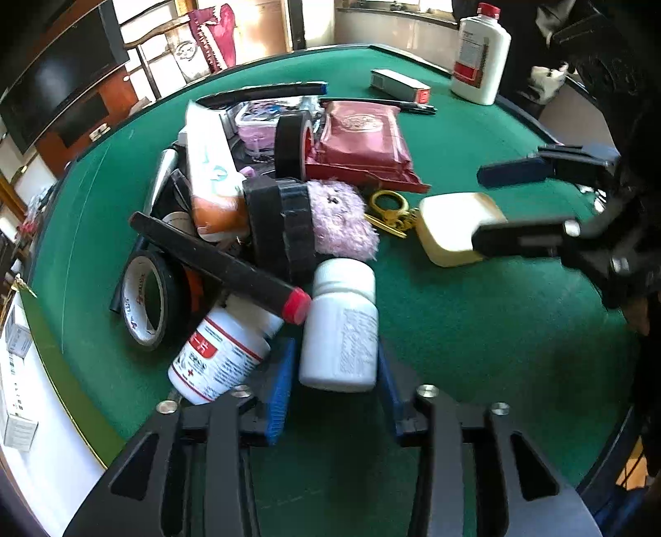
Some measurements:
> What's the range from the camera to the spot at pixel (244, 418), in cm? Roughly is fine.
Approximately 7 centimetres.
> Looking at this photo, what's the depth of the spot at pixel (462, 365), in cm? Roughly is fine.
The depth is 13 centimetres.
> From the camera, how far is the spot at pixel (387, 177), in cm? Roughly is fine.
About 17 centimetres.
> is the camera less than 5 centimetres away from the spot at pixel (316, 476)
no
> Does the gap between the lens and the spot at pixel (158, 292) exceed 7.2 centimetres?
yes
